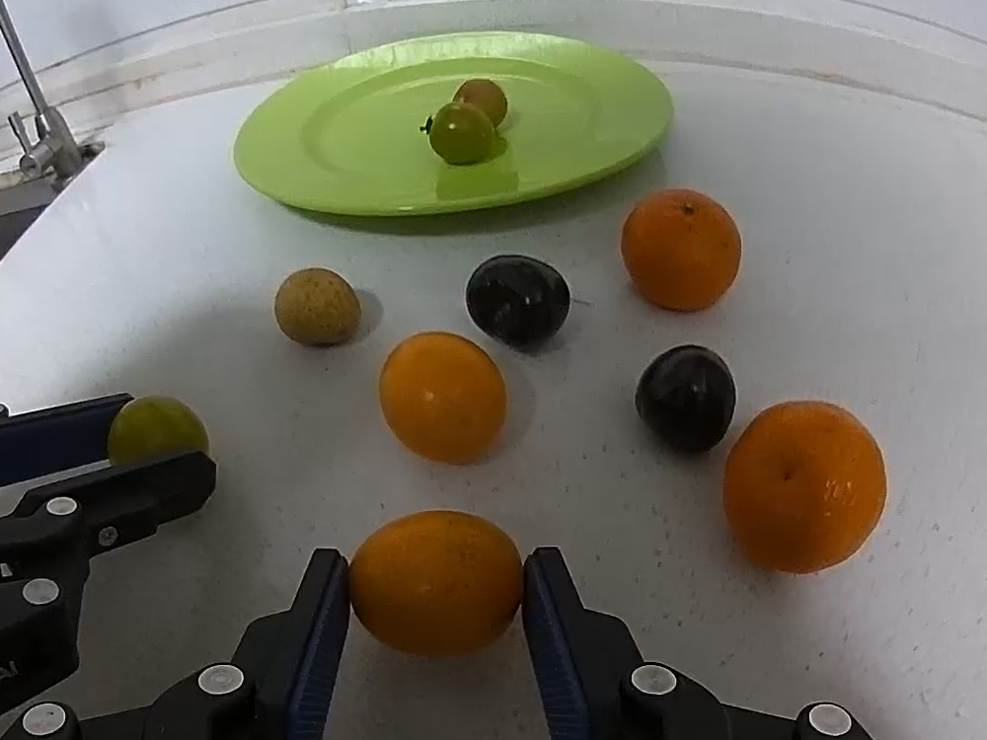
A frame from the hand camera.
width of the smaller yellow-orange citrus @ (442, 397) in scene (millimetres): 35
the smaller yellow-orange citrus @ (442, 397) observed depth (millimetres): 148
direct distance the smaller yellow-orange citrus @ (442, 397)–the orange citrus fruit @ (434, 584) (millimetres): 54
